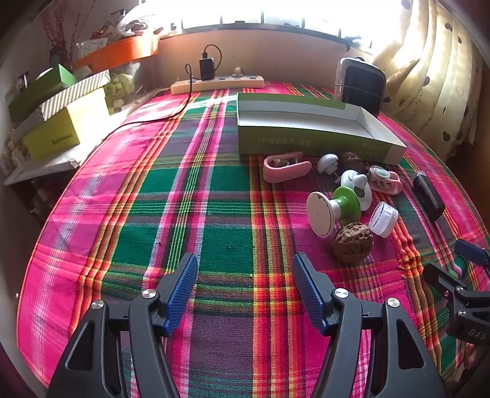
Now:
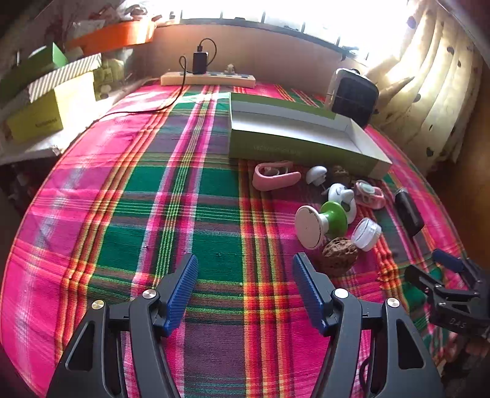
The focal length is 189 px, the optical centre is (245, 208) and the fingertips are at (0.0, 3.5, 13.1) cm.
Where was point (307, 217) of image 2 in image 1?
[317, 203]
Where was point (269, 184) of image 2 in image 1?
[279, 175]
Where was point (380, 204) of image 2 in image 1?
[397, 189]
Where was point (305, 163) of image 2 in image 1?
[315, 153]
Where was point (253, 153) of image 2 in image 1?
[261, 147]
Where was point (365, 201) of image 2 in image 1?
[381, 187]
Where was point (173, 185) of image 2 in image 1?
[185, 184]
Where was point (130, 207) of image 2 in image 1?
[144, 207]
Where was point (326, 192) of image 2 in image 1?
[339, 180]
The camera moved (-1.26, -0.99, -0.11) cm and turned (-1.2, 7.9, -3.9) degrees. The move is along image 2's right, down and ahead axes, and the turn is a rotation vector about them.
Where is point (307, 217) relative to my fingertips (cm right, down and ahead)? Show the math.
Match in image 1: (317, 203)
Lens distortion: small
With the camera's turn undone = (317, 203) rotated by (1.2, -7.9, 3.9) degrees = (289, 203)
Disparity in x = 289 - 307 = -18 px
Pixels from centre = 289 - 245 = 44 px
Depth = (focal length * move right - pixels from centre * move ahead) / disparity = (189 * (-1.26) - 44 * (-0.11)) / (-18) = (-238.14 - (-4.84)) / (-18) = -233.3 / (-18) = 13.0 cm
Right of the camera ~ 4.4 cm
Down from the camera ~ 0.7 cm
From the fingertips = (right, down, depth) - fingertips = (4.4, 0.7, 13.0) - (0.0, 3.5, 13.1) = (4.4, -2.8, -0.1) cm
If I closed now, would that point be between the fingertips? no
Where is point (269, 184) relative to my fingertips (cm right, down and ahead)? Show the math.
Match in image 1: (279, 175)
Lens distortion: small
With the camera's turn undone = (279, 175) rotated by (1.2, -7.9, 3.9) degrees = (255, 173)
Disparity in x = 255 - 269 = -14 px
Pixels from centre = 255 - 245 = 10 px
Depth = (focal length * move right - pixels from centre * move ahead) / disparity = (189 * (-1.26) - 10 * (-0.11)) / (-14) = (-238.14 - (-1.1)) / (-14) = -237.04 / (-14) = 16.9 cm
Right of the camera = (x - centre x) * depth / focal length = (269 - 245) * 16.9 / 189 = 2.1 cm
Down from the camera = (y - centre y) * depth / focal length = (184 - 208) * 16.9 / 189 = -2.1 cm
From the fingertips = (right, down, depth) - fingertips = (2.1, -2.1, 16.9) - (0.0, 3.5, 13.1) = (2.1, -5.6, 3.8) cm
If I closed now, would that point be between the fingertips? no
